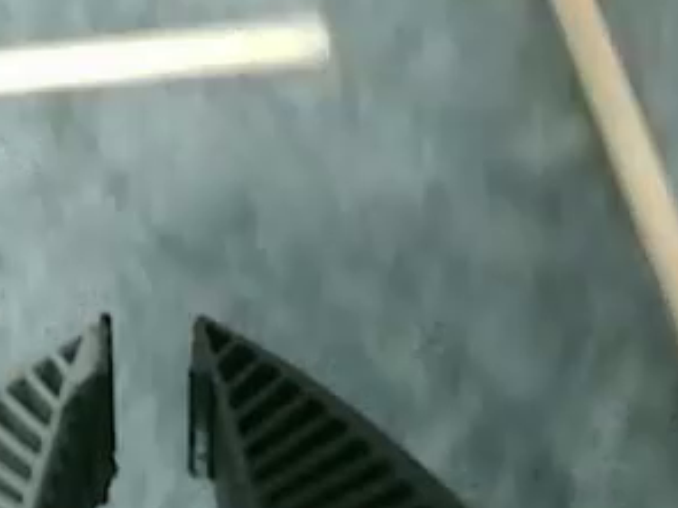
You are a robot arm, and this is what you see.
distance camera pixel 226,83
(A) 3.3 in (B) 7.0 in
B
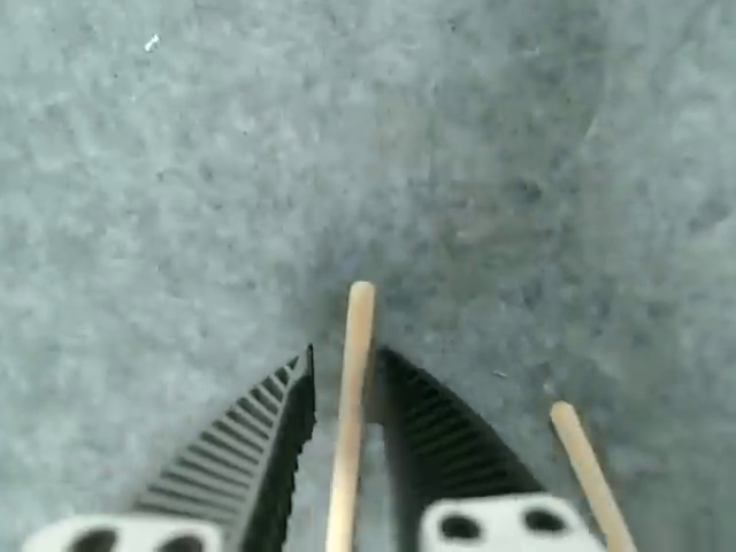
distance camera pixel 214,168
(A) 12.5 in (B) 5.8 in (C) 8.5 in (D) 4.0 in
B
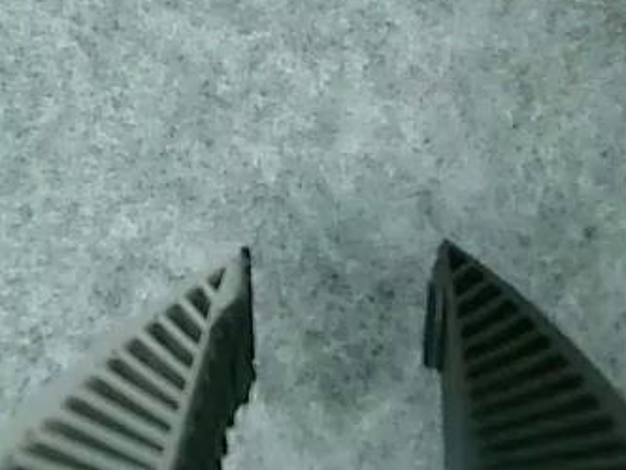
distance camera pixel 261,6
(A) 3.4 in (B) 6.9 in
B
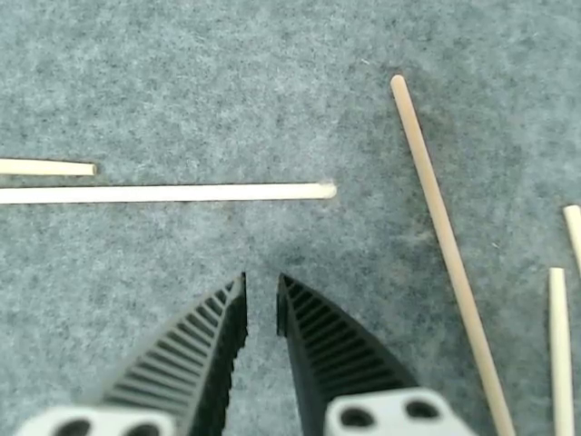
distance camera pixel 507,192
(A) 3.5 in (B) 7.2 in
B
